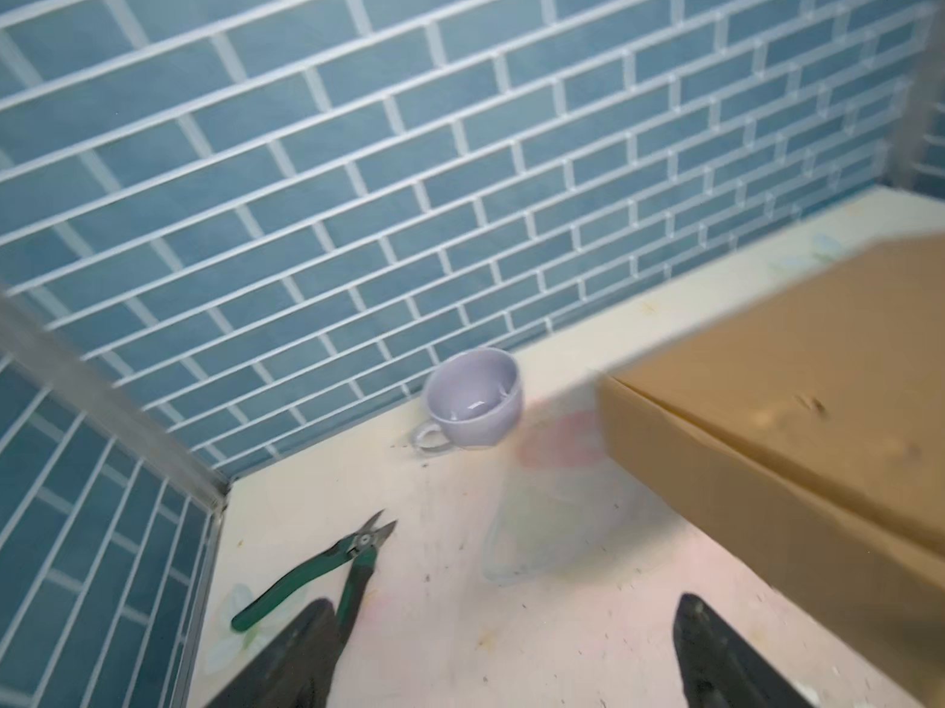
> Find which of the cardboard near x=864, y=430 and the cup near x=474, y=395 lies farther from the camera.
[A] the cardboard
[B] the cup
[B]
